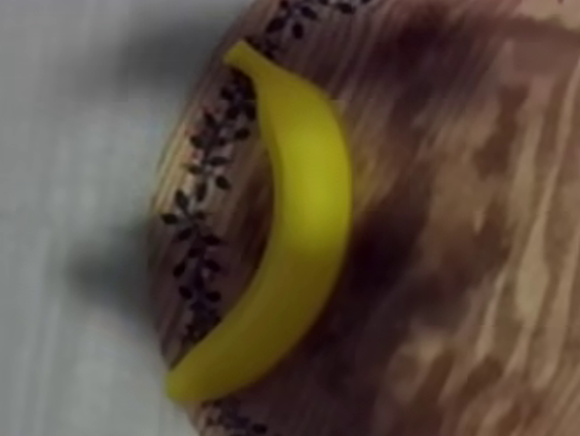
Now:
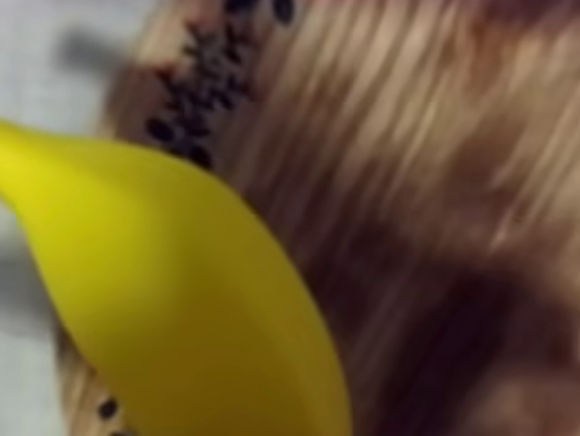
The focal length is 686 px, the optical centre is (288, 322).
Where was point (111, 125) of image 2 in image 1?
[198, 92]
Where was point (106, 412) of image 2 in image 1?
[178, 272]
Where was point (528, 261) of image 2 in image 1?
[439, 168]
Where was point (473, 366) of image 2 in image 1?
[411, 236]
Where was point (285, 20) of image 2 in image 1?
[298, 35]
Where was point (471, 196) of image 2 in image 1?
[403, 131]
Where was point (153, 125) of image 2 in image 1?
[223, 92]
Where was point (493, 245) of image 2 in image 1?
[417, 160]
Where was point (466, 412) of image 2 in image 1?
[409, 268]
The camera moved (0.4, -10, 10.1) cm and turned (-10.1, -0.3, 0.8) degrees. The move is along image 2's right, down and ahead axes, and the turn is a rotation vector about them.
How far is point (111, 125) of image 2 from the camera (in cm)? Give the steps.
Match in image 1: (198, 92)
Lens distortion: too large to triangulate
Depth ≈ 16.2 cm
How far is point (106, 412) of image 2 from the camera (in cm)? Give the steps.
Match in image 1: (178, 272)
Lens distortion: small
Without the rotation = (178, 272) rotated by (10.1, 0.3, -0.8) degrees = (177, 149)
Disparity in y = 149 − 412 = -263 px
Pixels from centre = 149 − 322 = -173 px
Depth = (focal length × move down − pixels from centre × move ahead) / disparity = (686 × (-10) − (-173) × 10.1) / (-263) = (-6860 − (-1747.3)) / (-263) = -5112.7 / (-263) = 19.4 cm
